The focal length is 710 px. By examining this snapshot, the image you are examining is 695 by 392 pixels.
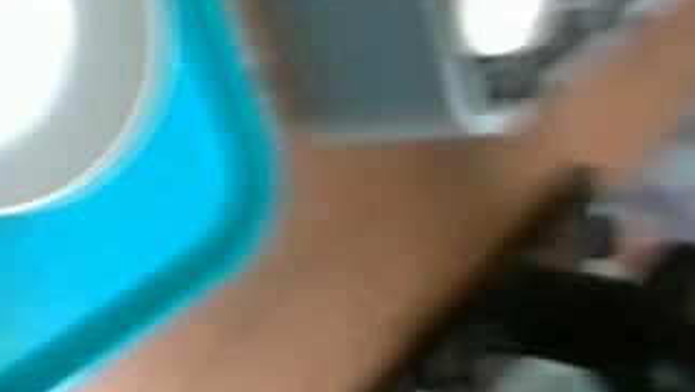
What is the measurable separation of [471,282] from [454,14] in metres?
0.240

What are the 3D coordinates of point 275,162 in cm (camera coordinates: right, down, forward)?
(-3.5, -1.6, 35.1)

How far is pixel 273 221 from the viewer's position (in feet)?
1.154

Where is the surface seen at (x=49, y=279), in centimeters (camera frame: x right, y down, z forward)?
(-11.4, 3.3, 27.2)

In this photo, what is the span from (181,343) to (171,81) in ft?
0.377

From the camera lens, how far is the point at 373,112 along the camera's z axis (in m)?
0.327

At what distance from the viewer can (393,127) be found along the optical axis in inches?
12.81

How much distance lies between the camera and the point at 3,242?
0.260 meters

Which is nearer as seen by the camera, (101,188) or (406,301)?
(101,188)

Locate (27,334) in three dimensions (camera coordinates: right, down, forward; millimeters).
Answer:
(-122, 53, 268)

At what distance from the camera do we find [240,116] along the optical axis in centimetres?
32.5

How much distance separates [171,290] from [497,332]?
239 millimetres

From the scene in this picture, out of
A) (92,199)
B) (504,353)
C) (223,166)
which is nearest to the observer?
(92,199)

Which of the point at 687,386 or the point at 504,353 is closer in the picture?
the point at 687,386

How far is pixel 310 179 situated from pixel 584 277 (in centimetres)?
18.8

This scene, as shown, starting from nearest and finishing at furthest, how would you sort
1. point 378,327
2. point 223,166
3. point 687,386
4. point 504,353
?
point 223,166 < point 687,386 < point 378,327 < point 504,353

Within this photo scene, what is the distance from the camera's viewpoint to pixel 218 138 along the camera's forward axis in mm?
323

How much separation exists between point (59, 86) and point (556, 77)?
217 mm

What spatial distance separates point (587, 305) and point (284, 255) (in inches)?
7.09

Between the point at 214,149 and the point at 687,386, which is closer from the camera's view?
the point at 214,149

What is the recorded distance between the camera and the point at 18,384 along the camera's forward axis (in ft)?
0.864

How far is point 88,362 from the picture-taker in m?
0.272

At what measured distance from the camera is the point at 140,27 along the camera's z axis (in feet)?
0.833
